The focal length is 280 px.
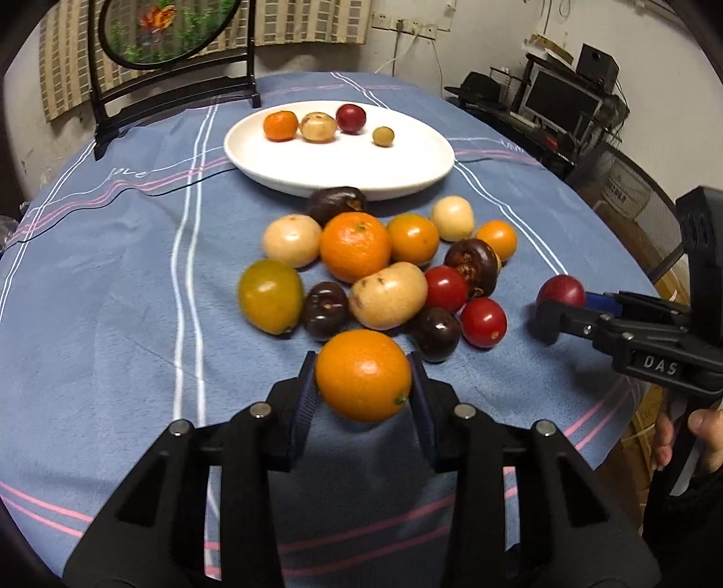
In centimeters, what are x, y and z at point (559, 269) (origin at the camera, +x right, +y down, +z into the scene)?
(19.2, -1.7, 21.9)

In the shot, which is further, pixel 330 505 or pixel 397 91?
pixel 397 91

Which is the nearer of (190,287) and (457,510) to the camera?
(457,510)

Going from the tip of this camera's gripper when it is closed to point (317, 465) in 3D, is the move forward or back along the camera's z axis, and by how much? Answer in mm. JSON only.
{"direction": "back", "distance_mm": 21}

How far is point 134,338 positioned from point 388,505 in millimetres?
175

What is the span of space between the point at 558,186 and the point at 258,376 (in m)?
0.476

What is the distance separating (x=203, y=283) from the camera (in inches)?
6.43

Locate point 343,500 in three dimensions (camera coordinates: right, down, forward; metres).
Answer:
(-0.008, 0.096, 0.098)

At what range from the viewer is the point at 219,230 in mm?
204

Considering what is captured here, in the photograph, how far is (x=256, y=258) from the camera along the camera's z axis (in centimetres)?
18.7

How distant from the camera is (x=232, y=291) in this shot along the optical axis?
165 mm

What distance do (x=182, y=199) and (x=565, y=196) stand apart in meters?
0.506

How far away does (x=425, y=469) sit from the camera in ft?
0.365

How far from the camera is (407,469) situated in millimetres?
111

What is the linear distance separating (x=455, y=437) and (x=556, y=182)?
1.516 ft

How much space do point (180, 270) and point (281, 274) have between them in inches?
3.47

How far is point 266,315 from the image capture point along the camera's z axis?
138 mm

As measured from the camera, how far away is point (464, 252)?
173mm

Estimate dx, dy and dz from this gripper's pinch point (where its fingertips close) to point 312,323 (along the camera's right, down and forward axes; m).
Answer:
(-0.025, -0.016, 0.012)

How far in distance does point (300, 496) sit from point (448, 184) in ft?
1.003

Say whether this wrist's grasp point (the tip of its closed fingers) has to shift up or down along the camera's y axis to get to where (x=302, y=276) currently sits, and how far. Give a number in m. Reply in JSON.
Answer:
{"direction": "up", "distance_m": 0.042}

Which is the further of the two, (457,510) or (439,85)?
(439,85)

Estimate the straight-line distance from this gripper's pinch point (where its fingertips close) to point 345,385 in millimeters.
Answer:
35

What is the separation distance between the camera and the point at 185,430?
6.2 centimetres

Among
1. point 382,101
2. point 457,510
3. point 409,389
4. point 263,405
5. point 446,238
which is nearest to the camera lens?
point 457,510

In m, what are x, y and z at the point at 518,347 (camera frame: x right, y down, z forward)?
(0.109, 0.042, 0.167)

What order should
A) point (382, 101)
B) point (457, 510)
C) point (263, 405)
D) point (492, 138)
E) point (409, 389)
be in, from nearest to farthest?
point (457, 510), point (263, 405), point (409, 389), point (492, 138), point (382, 101)
